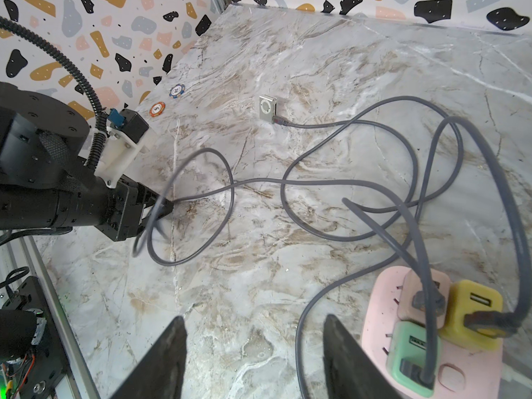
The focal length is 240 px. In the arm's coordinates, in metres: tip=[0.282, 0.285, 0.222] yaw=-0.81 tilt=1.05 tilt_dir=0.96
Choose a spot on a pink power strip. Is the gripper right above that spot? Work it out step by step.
Pink power strip: pixel (379, 305)
Going straight down, the gripper lands at: (316, 343)
Offset right in the picture ≈ 0.066 m
Offset up in the picture ≈ 0.028 m
Picture right, in the arm's axes = (cos(yaw), sin(yaw)) = (cos(-0.81), sin(-0.81)) = (0.689, -0.724)
Picture up, in the arm's axes = (-sin(yaw), cos(yaw)) = (0.724, 0.689)
Move = offset right × picture right + offset up × picture up = 0.066 × (0.689, -0.724) + 0.028 × (0.724, 0.689) = (0.066, -0.028) m
Target = tip + move = (0.282, 0.285) + (0.066, -0.028) = (0.348, 0.257) m
Distance to move = √(0.066² + (-0.028)²) = 0.072 m
Lined up (within 0.02 m)? 0.072 ≥ 0.02, so no
